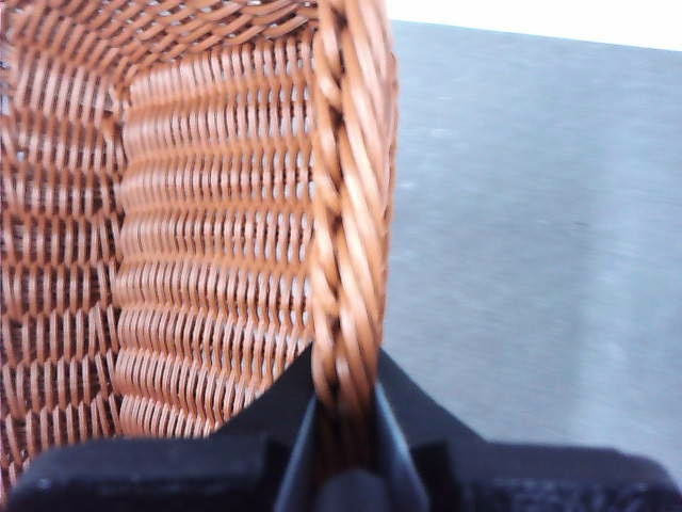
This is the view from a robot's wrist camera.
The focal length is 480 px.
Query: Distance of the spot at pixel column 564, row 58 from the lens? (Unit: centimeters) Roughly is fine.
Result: 61 cm
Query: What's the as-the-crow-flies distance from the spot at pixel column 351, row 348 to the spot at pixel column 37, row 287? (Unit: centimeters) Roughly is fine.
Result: 19 cm
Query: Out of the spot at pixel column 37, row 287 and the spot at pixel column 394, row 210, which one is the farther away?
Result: the spot at pixel column 394, row 210
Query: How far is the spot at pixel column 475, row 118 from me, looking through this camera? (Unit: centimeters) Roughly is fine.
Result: 58 cm
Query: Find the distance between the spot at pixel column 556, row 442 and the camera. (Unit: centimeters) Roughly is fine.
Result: 40 cm
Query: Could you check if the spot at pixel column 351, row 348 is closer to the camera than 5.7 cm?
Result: no
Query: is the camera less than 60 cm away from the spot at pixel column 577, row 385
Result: yes
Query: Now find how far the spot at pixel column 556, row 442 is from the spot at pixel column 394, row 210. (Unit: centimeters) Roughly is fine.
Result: 27 cm
